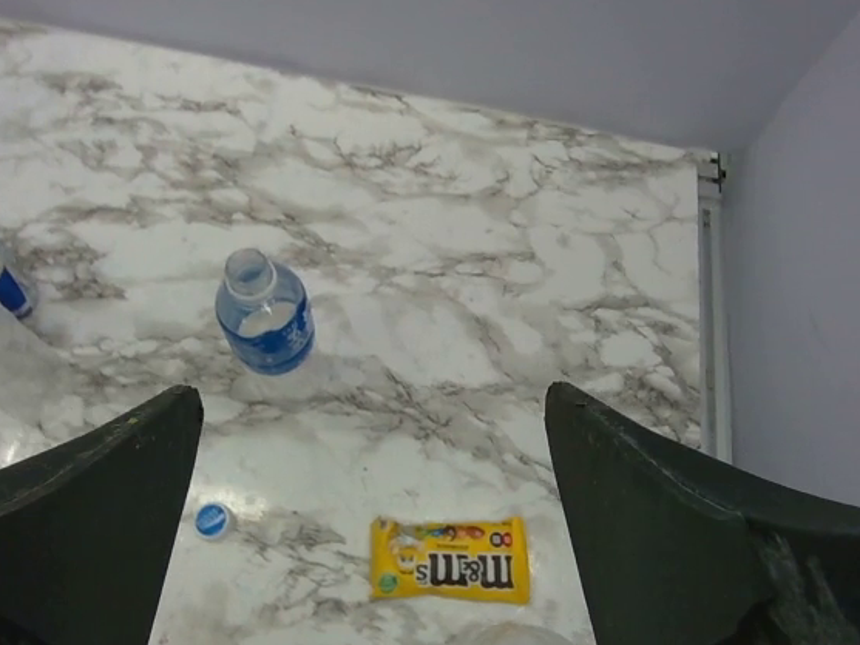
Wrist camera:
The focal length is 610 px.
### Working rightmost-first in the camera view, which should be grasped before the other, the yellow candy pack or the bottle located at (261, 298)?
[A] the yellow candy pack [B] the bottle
[A] the yellow candy pack

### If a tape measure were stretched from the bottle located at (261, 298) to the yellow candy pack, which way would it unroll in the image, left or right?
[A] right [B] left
[A] right

